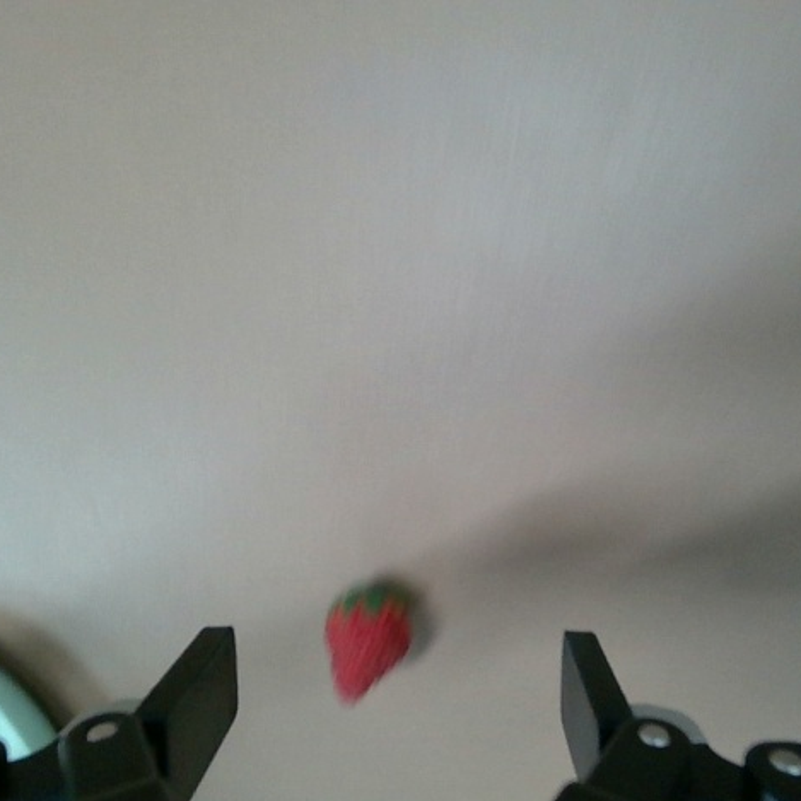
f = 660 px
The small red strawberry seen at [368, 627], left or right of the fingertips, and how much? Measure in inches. left 0.7 inches
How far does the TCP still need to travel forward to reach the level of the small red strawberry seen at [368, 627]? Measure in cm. 8.0 centimetres
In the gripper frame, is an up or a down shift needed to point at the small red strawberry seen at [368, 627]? down
